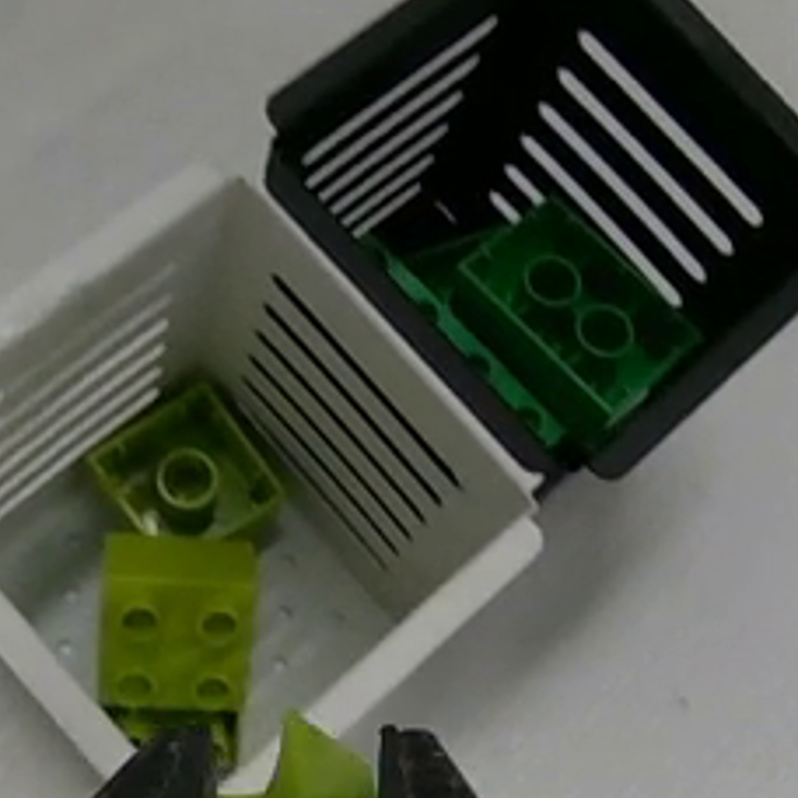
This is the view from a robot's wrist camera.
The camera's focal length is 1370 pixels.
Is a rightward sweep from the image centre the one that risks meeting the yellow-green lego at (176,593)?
No
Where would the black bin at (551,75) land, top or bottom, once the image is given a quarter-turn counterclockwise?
Top
